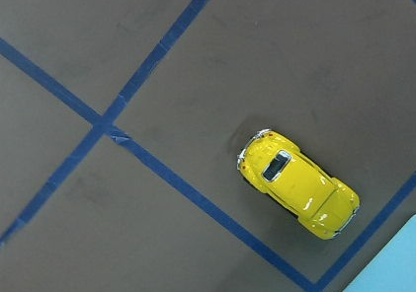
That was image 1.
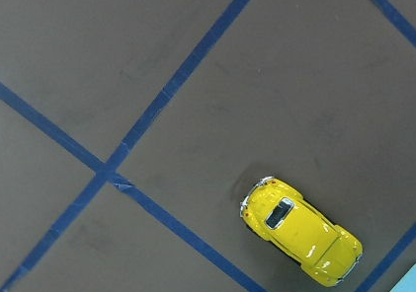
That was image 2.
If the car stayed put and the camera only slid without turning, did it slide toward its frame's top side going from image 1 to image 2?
Yes.
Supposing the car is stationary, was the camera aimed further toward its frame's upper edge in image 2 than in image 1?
Yes.
